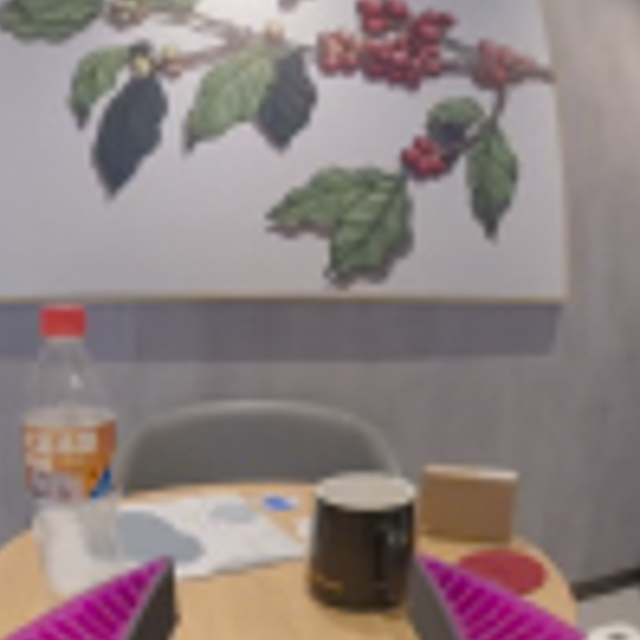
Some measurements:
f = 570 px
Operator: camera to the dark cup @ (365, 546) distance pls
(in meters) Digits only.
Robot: 0.43
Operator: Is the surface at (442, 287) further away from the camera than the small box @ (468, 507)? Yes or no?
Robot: Yes.
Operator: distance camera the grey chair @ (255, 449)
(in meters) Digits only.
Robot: 1.36
